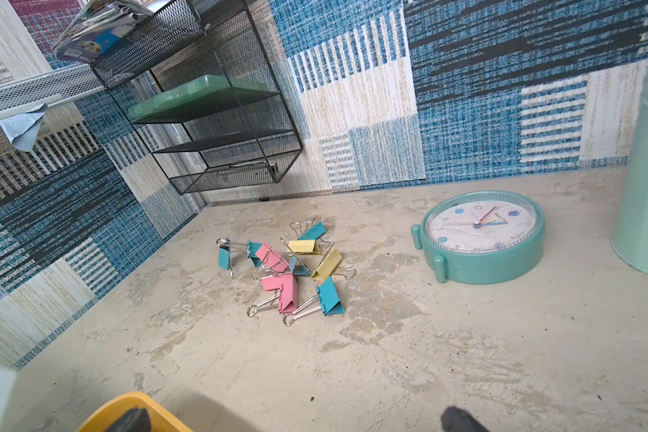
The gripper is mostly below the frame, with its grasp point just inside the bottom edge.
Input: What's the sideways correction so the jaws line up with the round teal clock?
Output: 0.213 m to the right
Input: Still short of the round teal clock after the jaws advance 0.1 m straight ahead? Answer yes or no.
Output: Yes
